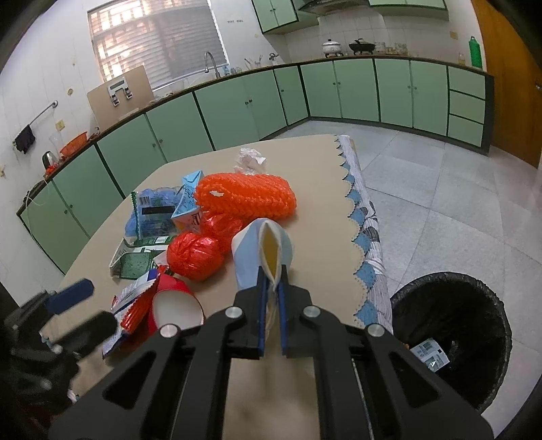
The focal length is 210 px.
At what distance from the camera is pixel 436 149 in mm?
1227

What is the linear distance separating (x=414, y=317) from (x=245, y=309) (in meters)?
0.482

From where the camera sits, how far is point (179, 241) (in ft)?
0.611

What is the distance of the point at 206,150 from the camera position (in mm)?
1639

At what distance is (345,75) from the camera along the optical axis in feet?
5.362

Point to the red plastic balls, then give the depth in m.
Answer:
(195, 257), 0.179 m

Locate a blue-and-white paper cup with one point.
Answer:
[262,252]

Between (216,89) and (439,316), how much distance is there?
1.962 meters

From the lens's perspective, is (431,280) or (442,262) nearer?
(431,280)

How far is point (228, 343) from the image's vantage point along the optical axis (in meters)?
0.065

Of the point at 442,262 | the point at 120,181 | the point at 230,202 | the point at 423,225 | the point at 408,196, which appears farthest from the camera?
the point at 120,181

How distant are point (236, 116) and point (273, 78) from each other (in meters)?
0.632

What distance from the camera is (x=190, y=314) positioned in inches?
5.59

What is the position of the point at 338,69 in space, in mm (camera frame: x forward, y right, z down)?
(1638, 684, -1567)

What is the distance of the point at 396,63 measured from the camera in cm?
118.4

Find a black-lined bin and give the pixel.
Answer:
(453, 338)

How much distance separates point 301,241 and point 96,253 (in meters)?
0.392

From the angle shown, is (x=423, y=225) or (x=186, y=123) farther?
(x=186, y=123)

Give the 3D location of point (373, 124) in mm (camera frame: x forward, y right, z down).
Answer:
(1797, 1050, -1010)

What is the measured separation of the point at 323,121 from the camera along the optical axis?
2202 mm

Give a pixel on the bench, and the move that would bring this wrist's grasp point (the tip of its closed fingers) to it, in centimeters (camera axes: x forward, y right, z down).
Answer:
(318,169), offset (17.5, 6.9, -11.5)
